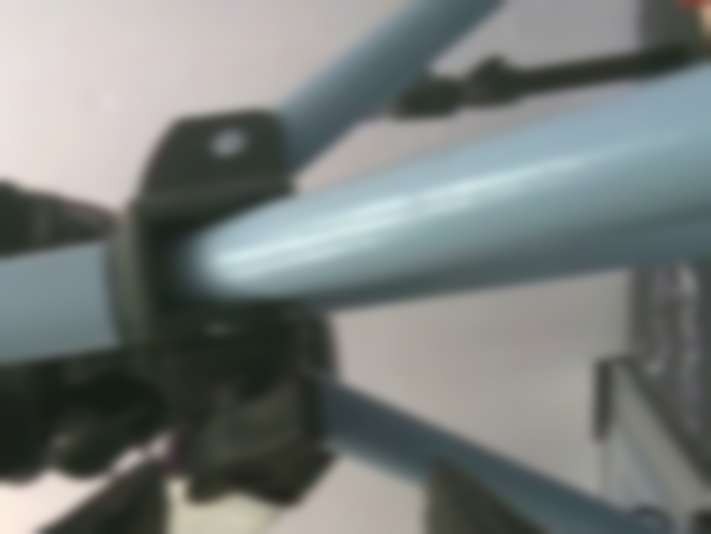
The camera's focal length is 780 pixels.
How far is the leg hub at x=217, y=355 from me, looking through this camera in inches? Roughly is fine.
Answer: 5
